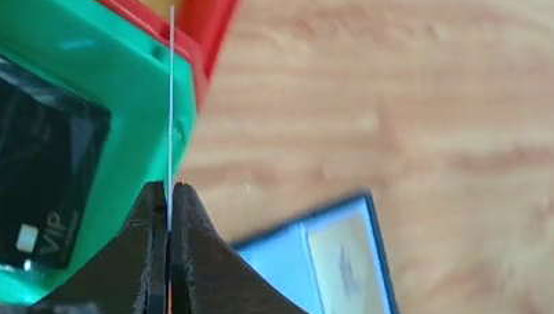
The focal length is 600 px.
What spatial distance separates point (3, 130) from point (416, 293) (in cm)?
33.6

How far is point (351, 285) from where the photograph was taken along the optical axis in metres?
0.420

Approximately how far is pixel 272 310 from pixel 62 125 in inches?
9.27

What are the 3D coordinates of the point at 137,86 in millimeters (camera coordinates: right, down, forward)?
(-65, -33, 272)

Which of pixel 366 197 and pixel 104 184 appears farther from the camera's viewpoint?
pixel 366 197

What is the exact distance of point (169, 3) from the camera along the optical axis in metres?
0.329

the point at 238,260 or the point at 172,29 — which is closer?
the point at 238,260

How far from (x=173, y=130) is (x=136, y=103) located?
0.93 inches

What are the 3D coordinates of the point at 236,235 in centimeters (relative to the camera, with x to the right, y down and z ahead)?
(-2.6, 4.8, 36.9)

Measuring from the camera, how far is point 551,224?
624 millimetres

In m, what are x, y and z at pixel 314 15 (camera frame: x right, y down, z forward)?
(0.025, -0.100, 0.429)

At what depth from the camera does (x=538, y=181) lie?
24.16 inches

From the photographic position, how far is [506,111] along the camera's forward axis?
23.15 inches

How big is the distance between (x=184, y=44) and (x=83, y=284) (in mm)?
188

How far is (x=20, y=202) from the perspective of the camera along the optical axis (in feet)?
0.877

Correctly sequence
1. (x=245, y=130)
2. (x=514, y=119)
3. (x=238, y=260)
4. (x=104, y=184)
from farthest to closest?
(x=514, y=119) > (x=245, y=130) > (x=104, y=184) > (x=238, y=260)

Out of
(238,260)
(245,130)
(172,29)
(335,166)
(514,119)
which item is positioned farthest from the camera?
(514,119)

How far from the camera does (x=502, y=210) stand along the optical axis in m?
0.568

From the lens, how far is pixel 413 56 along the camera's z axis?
1.645ft

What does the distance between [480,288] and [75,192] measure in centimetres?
37.5

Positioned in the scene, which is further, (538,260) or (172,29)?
(538,260)

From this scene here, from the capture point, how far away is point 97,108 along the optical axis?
0.297m

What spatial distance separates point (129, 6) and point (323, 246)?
0.739ft
